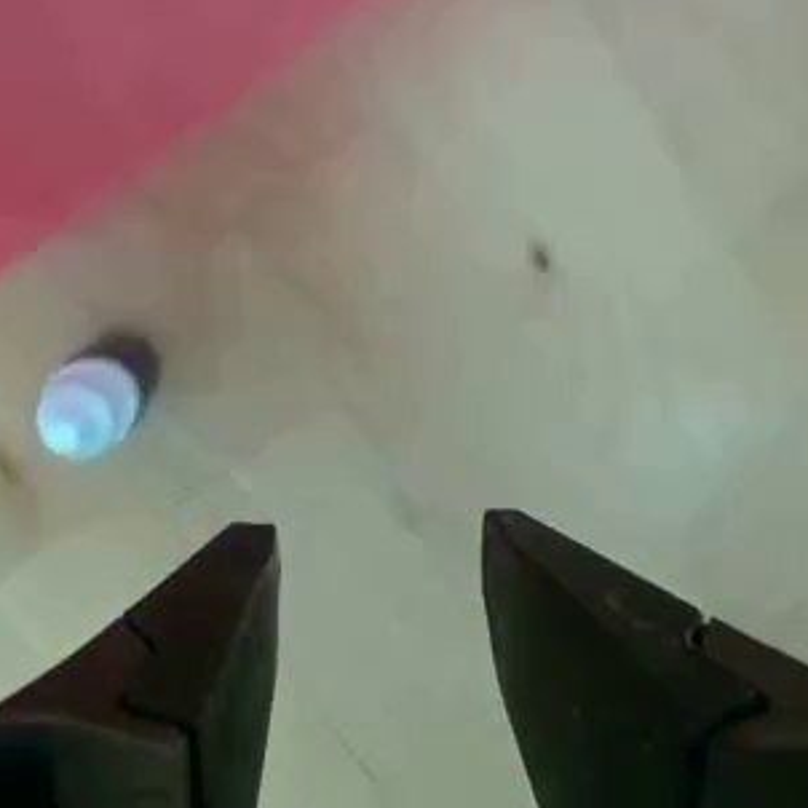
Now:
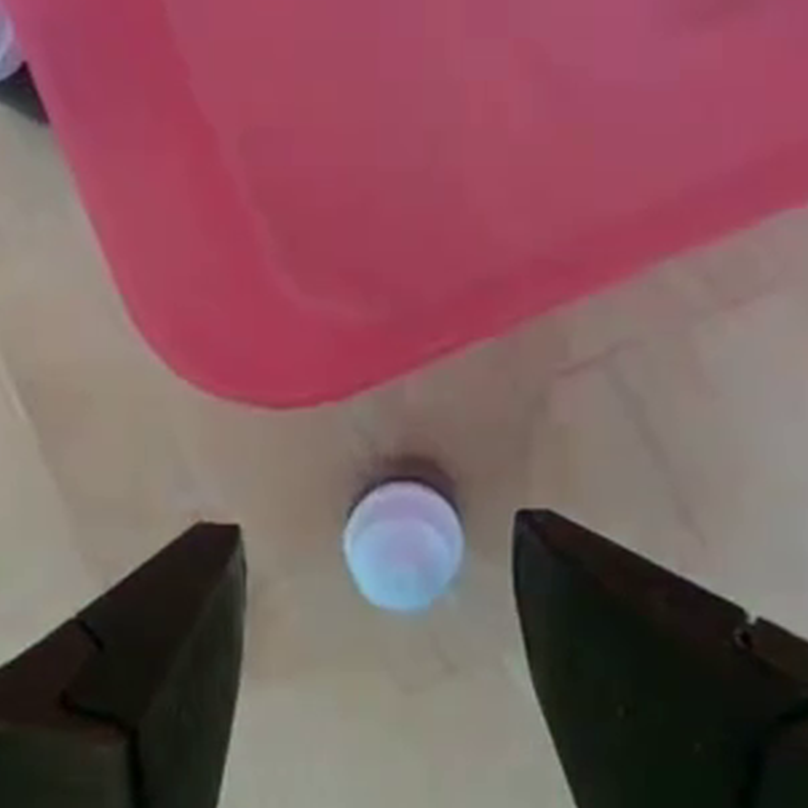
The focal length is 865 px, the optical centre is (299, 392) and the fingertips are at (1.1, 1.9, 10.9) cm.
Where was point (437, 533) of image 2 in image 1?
[101, 394]
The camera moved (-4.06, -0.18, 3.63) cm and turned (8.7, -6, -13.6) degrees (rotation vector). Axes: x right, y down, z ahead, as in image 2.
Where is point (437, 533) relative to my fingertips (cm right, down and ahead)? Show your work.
Same point in image 1: (101, 394)
Lens distortion: small
Corrected for the turn = (101, 394) rotated by (-8.7, 6, 13.6) degrees = (182, 488)
Parallax in x = 182 - 437 = -255 px
Pixels from centre = 182 - 299 = -117 px
Depth = (focal length * move right - pixels from centre * move ahead) / parallax = (865 * (-4.06) - (-117) * 3.63) / (-255) = (-3511.9 - (-424.71)) / (-255) = -3087.19 / (-255) = 12.1 cm
Right of the camera = (x - centre x) * depth / focal length = (437 - 299) * 12.1 / 865 = 1.9 cm
Down from the camera = (y - centre y) * depth / focal length = (533 - 392) * 12.1 / 865 = 2.0 cm
Offset = (right, down, depth) - fingertips = (1.9, 2.0, 12.1) - (1.1, 1.9, 10.9) = (0.8, 0.1, 1.2) cm
Would the fingertips close on that exact spot? maybe
